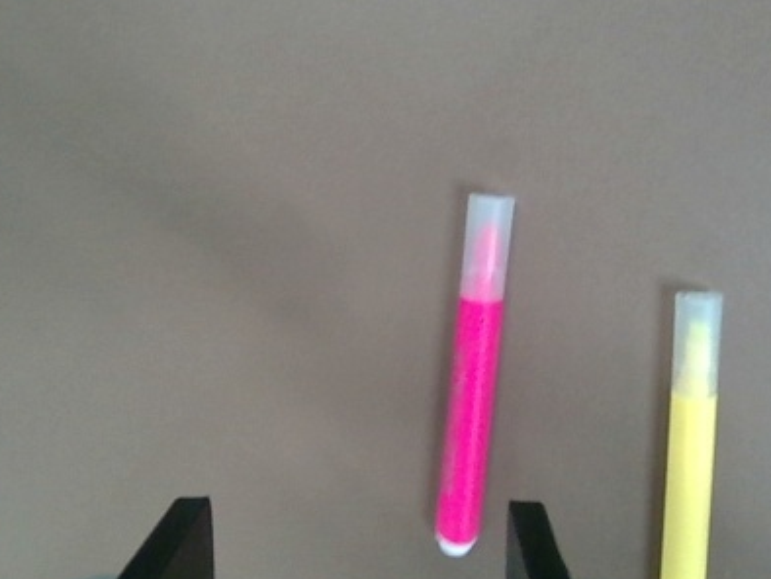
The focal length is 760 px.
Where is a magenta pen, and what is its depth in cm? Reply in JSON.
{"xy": [490, 212], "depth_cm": 25.5}
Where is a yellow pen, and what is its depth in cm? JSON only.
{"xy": [697, 310], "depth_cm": 25.5}
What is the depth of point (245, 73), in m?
0.26
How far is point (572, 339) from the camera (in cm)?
26.8
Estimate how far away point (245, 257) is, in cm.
27.1
